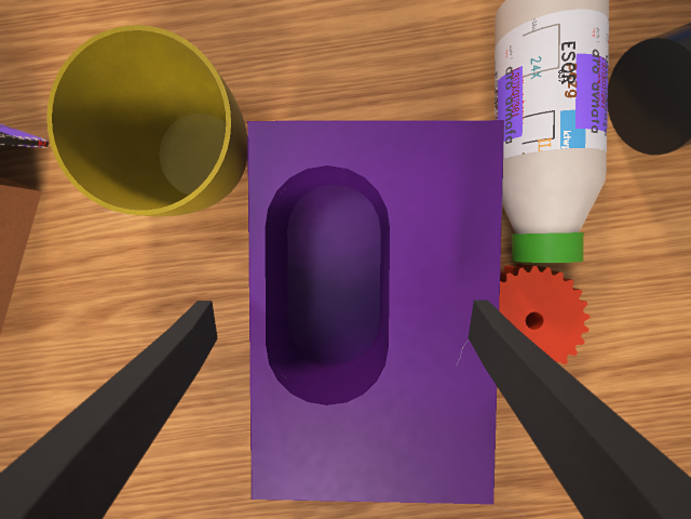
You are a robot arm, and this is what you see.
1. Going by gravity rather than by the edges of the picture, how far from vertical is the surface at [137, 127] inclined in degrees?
20°
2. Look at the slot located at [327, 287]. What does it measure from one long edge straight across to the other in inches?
1.9 inches
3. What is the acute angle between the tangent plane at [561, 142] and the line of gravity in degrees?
76°
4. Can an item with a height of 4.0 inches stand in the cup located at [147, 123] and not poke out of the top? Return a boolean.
false
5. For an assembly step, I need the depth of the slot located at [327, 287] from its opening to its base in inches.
1.9 inches
